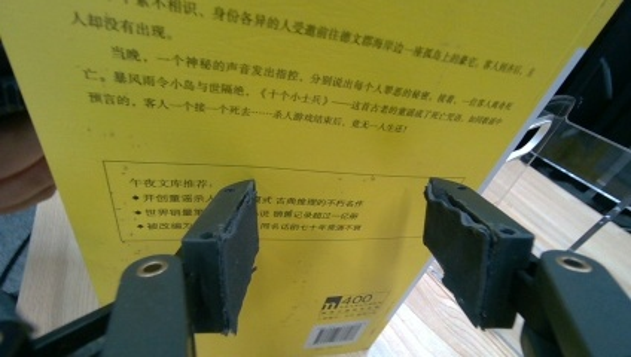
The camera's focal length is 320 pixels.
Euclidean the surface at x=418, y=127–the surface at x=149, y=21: 87 mm
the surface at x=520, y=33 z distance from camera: 99 mm
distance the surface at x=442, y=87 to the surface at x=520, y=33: 27 mm
